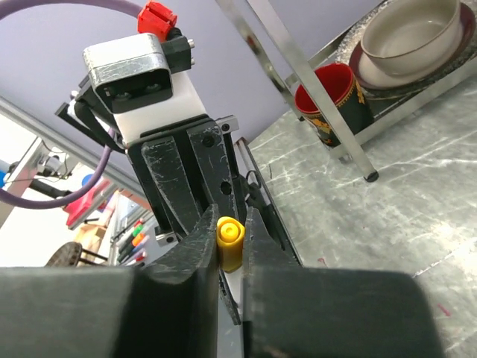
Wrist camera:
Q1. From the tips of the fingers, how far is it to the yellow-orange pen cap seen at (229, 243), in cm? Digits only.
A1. 3.9

